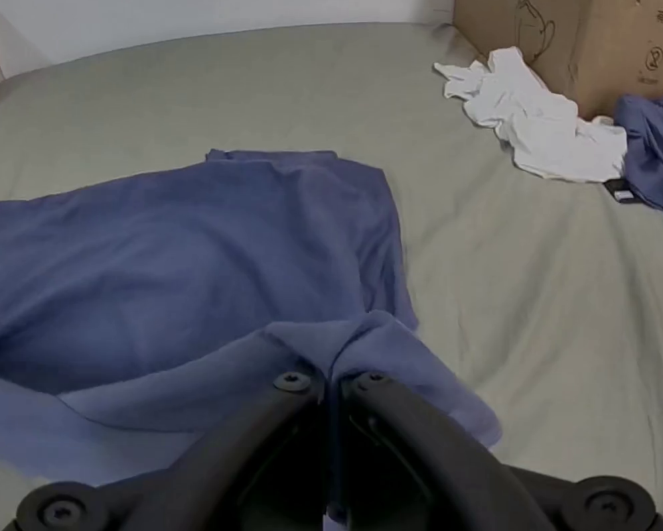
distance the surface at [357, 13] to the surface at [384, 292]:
0.879 m
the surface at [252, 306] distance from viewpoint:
0.311 m
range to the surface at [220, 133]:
0.498 m
